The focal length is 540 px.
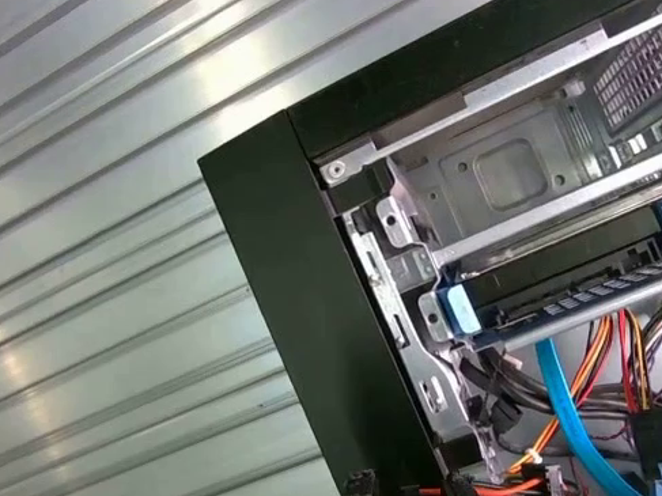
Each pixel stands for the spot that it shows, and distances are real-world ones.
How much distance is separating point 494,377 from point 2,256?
0.36 m

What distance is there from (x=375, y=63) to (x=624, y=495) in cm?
16.1

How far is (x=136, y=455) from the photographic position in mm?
384

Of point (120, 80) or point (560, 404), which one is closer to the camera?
point (560, 404)

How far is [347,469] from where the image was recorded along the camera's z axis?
0.17 metres

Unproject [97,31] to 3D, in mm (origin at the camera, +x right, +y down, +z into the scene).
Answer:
(-161, -149, 384)

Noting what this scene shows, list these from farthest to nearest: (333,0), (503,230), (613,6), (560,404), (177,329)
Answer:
(177,329) → (333,0) → (560,404) → (503,230) → (613,6)

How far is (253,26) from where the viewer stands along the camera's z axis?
0.36 metres

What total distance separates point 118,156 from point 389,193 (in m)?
0.27

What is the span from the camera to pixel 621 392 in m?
0.26

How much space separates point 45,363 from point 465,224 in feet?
1.04

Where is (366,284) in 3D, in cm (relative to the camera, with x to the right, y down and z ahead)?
(1.2, 1.2, 17.6)

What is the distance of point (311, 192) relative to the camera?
0.571ft

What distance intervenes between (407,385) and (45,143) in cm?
34.1

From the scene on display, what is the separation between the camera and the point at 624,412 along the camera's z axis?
25.4 centimetres

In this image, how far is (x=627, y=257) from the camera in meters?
0.17

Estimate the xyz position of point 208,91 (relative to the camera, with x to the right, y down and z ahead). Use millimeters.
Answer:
(-81, -104, 368)

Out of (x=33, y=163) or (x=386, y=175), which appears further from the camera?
(x=33, y=163)

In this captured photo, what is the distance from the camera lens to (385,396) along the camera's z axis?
0.555ft

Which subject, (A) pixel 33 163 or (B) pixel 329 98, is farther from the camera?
(A) pixel 33 163

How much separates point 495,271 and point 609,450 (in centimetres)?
20.3

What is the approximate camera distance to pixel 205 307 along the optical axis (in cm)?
37.1

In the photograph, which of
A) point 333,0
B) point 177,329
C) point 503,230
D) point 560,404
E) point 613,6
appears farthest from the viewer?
point 177,329
